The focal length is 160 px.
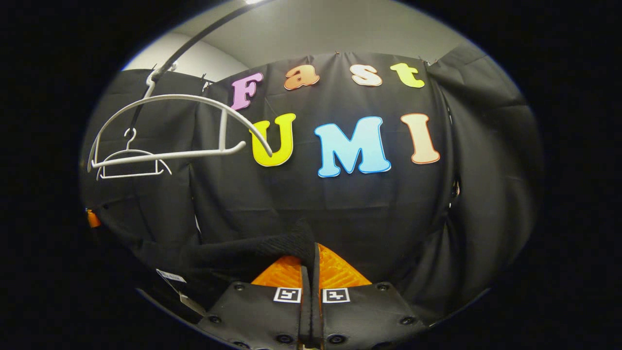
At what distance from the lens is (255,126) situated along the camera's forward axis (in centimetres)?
83.5

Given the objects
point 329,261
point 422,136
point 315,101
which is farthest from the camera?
point 315,101

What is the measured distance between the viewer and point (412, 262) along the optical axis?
0.686m

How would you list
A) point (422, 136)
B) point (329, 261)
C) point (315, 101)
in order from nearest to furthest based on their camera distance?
point (329, 261)
point (422, 136)
point (315, 101)

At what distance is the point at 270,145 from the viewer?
2.673 feet

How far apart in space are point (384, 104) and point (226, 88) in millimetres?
1151

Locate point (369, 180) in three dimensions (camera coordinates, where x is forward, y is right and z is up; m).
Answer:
(0.673, 0.260, -0.007)

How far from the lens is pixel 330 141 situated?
72.9cm

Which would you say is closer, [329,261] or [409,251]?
[329,261]

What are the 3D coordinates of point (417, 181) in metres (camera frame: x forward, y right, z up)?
(0.609, 0.492, -0.015)

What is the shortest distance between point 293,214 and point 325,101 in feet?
2.263

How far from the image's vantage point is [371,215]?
2.166 ft

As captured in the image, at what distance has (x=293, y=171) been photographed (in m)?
0.763

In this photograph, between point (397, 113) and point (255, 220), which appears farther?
point (255, 220)

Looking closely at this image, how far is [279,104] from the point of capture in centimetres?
81.5

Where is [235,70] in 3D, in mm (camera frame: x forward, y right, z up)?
(1546, -1126, 1815)

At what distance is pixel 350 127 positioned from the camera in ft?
2.327

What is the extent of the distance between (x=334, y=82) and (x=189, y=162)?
3.785 feet

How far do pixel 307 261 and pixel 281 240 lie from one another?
3.4 cm

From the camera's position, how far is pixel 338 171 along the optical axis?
2.333 feet

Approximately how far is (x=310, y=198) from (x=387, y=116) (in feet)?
1.966

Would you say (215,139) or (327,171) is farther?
(215,139)

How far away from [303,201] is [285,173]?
18.4cm
